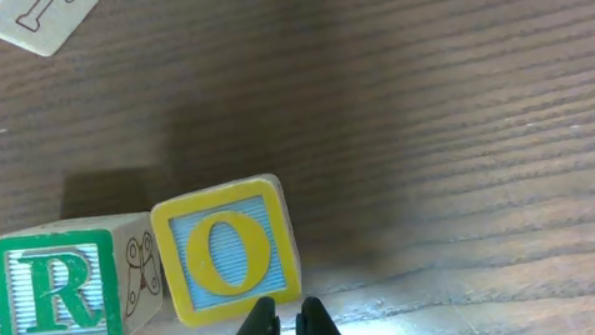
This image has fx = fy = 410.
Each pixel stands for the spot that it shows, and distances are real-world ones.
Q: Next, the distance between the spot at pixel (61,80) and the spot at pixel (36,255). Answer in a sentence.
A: The distance separating the spot at pixel (61,80) and the spot at pixel (36,255) is roughly 5.7 cm.
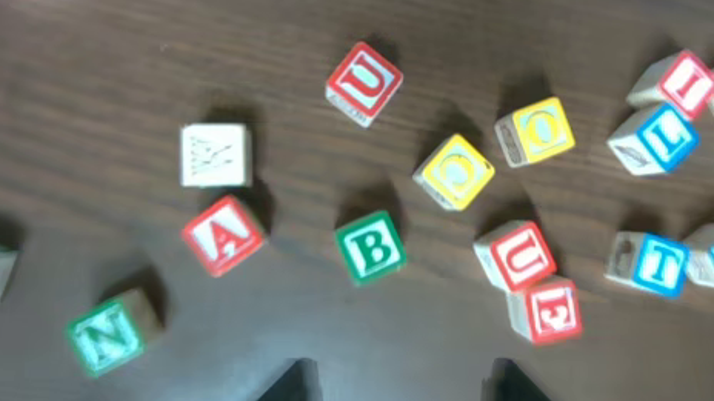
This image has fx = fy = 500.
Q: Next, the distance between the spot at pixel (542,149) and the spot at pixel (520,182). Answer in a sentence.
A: The distance separating the spot at pixel (542,149) and the spot at pixel (520,182) is roughly 3.4 cm.
